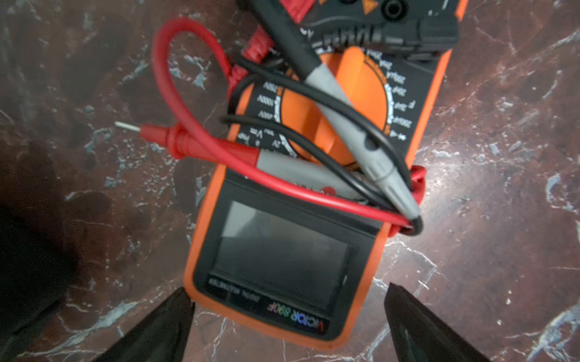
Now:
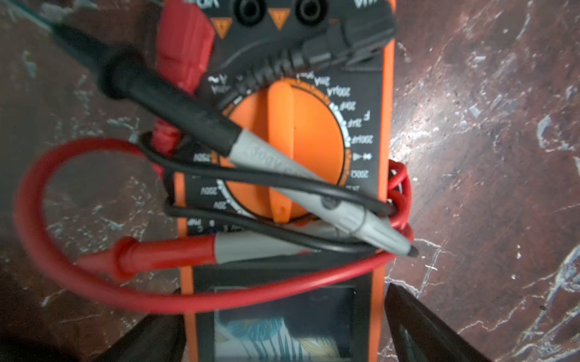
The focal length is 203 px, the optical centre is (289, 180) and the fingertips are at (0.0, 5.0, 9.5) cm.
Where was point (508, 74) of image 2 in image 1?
[529, 126]
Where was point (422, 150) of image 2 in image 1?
[440, 168]
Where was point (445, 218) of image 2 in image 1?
[447, 240]
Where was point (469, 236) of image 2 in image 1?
[465, 264]
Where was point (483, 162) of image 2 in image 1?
[492, 198]
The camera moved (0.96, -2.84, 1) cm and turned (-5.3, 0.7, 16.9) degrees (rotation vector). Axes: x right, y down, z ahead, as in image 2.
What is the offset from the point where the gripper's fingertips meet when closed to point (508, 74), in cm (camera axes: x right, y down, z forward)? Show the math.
Match in image 1: (529, 126)
Lens distortion: small, but non-square pixels can throw off triangulation
Depth by eye ≈ 10.5 cm
Right of the camera ≈ 11.4 cm
Down from the camera ≈ -5.1 cm
Offset = (right, down, depth) - fingertips = (11.4, -5.1, 10.5) - (0.0, 5.0, 9.5) = (11.4, -10.1, 1.0) cm
Is that point where the fingertips would close? no
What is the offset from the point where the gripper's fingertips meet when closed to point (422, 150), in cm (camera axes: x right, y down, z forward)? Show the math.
Match in image 1: (440, 168)
Lens distortion: small
With the camera's turn undone = (440, 168) rotated by (5.3, -0.7, -16.9) degrees = (426, 106)
Shift in y = 106 - 150 = -44 px
Pixels from centre = 106 - 180 = -74 px
Depth = (focal length · move down - pixels from centre · move ahead) / shift = (203 · (-2.84) - (-74) · 1) / (-44) = (-576.52 - (-74)) / (-44) = -502.52 / (-44) = 11.4 cm
Right of the camera = (x - centre x) · depth / focal length = (422 - 289) · 11.4 / 203 = 7.5 cm
Down from the camera = (y - centre y) · depth / focal length = (150 - 180) · 11.4 / 203 = -1.7 cm
Offset = (right, down, depth) - fingertips = (7.5, -1.7, 11.4) - (0.0, 5.0, 9.5) = (7.5, -6.7, 1.9) cm
Is that point where the fingertips would close? no
